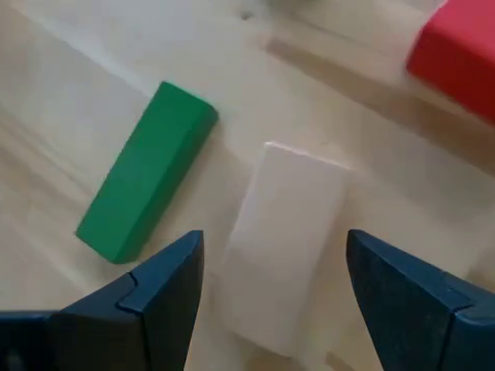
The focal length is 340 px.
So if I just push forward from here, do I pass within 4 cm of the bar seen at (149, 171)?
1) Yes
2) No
2)
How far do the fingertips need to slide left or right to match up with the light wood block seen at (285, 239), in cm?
0.1 cm right
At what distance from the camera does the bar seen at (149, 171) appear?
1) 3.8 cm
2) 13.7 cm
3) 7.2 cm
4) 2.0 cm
2)
